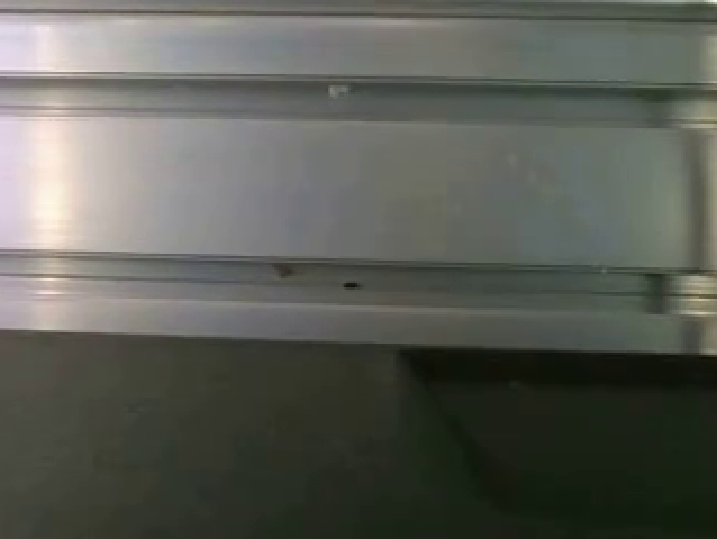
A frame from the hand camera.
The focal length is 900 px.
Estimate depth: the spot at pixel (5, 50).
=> The camera is 213 millimeters from the spot at pixel (5, 50).
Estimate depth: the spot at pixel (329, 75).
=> The camera is 212 millimeters from the spot at pixel (329, 75).
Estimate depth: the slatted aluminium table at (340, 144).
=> The camera is 216 millimeters from the slatted aluminium table at (340, 144).
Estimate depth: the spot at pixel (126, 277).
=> The camera is 220 millimeters from the spot at pixel (126, 277).
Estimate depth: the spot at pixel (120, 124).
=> The camera is 217 millimeters from the spot at pixel (120, 124).
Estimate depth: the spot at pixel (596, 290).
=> The camera is 218 millimeters from the spot at pixel (596, 290).
